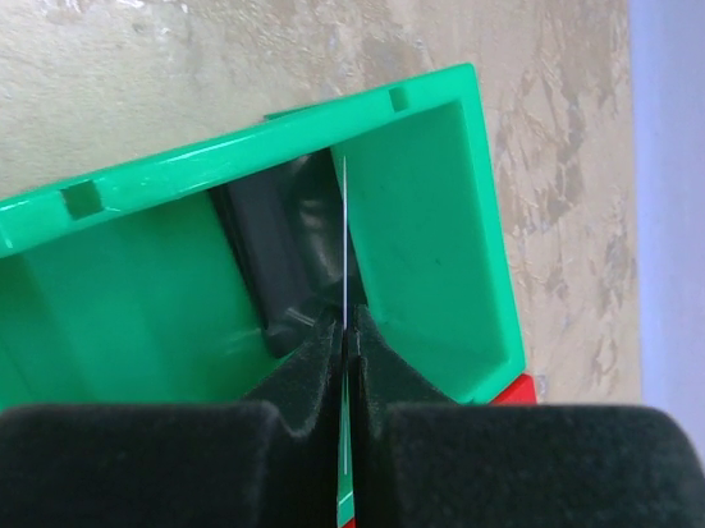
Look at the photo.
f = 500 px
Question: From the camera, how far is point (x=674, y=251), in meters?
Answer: 0.417 m

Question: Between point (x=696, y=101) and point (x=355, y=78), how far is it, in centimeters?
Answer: 29.9 cm

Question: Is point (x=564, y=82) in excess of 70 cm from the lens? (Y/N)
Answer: N

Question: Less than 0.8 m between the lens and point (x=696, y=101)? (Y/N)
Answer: Y

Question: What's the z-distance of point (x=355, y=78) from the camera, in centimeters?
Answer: 23.0 cm

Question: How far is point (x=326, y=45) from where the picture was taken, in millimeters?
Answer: 219 mm

